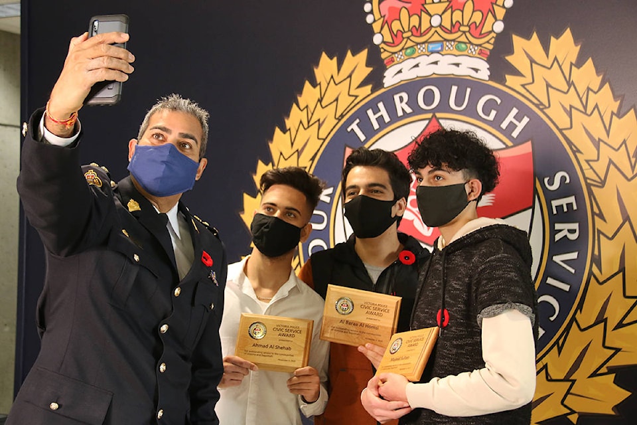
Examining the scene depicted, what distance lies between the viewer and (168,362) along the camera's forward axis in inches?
79.2

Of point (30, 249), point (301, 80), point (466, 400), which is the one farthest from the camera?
point (30, 249)

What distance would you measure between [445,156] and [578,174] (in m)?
0.83

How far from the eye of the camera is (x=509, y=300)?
6.23ft

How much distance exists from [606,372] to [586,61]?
1349 millimetres

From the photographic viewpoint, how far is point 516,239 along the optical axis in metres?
2.07

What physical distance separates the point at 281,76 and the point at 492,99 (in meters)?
1.23

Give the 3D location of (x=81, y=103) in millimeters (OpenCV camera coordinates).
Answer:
(-579, -265, 1548)

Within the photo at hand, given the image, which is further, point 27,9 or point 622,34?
point 27,9

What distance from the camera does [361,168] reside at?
2.82m

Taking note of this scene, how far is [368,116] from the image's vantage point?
331 centimetres

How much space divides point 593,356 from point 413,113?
140 cm

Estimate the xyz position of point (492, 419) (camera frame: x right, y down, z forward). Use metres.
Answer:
(0.55, 0.66, 2.01)

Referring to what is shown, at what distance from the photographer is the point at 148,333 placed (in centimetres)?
197

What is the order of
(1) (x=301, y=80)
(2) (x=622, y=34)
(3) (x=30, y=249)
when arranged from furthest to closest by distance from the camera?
(3) (x=30, y=249), (1) (x=301, y=80), (2) (x=622, y=34)

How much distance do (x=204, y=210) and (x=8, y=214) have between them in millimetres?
2910

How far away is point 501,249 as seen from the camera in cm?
203

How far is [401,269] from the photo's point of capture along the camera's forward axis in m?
2.71

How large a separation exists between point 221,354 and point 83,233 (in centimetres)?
88

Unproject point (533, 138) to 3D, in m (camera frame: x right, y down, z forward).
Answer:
(0.99, -0.34, 2.90)

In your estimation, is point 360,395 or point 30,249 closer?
point 360,395

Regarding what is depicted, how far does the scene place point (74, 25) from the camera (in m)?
4.36
